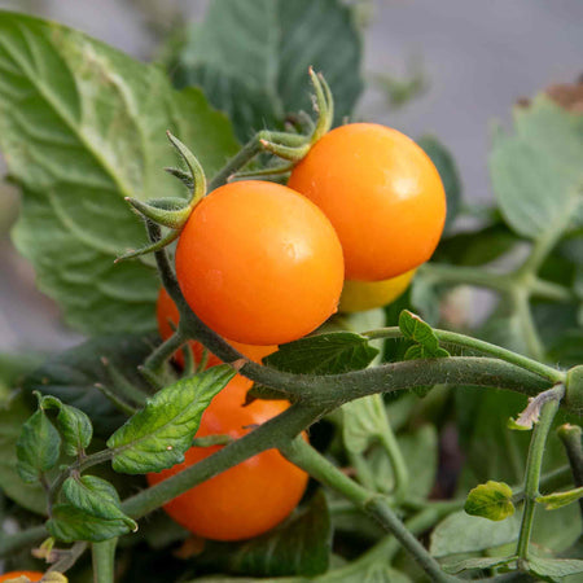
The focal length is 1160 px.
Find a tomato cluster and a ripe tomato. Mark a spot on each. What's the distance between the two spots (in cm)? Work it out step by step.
Tomato cluster: pixel (292, 290), depth ≈ 18.2 cm
Ripe tomato: pixel (259, 263), depth ≈ 18.1 cm
Difference across the image ≈ 0.7 cm
Depth difference = 18.2 − 18.1 = 0.1 cm
Straight-line distance = √(difference across the image² + depth difference²) = √(0.7² + 0.1²) = 0.7 cm
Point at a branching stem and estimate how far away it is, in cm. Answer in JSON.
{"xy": [535, 469], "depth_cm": 18.5}
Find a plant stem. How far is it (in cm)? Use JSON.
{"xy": [397, 378], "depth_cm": 19.2}
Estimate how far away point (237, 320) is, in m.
0.184
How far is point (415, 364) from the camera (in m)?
0.193
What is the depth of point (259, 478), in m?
0.221
